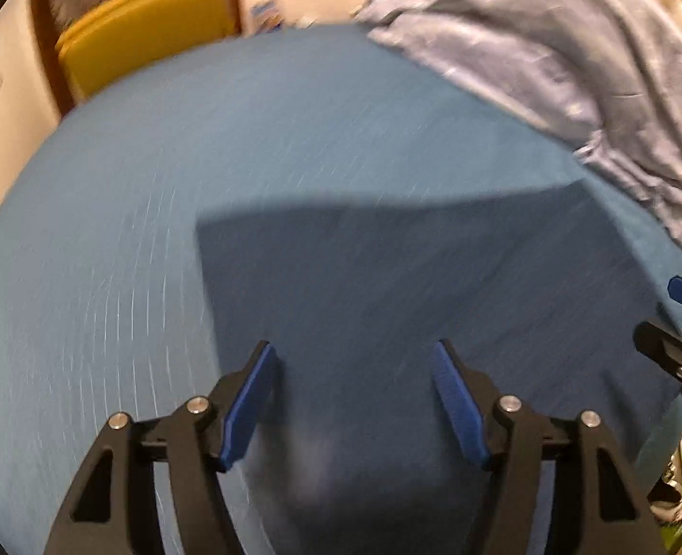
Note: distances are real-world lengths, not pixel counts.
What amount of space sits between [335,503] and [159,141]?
1.565ft

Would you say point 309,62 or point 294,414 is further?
point 309,62

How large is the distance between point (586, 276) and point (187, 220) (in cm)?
33.4

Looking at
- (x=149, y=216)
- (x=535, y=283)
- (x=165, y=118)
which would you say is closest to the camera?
(x=535, y=283)

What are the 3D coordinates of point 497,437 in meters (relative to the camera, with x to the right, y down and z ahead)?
(0.043, 0.044, 0.065)

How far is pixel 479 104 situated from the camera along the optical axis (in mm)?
414

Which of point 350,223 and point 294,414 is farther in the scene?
point 350,223

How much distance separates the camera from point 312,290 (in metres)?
0.147

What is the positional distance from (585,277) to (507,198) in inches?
3.19

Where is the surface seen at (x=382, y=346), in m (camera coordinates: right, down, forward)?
(0.020, 0.032, 0.136)

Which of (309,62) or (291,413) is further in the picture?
(309,62)

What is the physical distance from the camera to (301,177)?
277 millimetres

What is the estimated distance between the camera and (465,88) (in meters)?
0.457

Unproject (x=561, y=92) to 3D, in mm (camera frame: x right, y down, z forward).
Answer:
(345, -296, 303)

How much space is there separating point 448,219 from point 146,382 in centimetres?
23.0

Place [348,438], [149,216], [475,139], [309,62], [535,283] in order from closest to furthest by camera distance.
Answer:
1. [348,438]
2. [535,283]
3. [149,216]
4. [475,139]
5. [309,62]

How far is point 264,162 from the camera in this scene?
29.4cm

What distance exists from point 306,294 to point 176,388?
113 mm

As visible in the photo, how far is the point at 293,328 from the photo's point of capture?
0.138 metres

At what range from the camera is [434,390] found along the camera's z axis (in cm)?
12.6

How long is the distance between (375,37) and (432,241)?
913 millimetres

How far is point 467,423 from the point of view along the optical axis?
7.8cm

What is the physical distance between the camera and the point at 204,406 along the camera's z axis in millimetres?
75
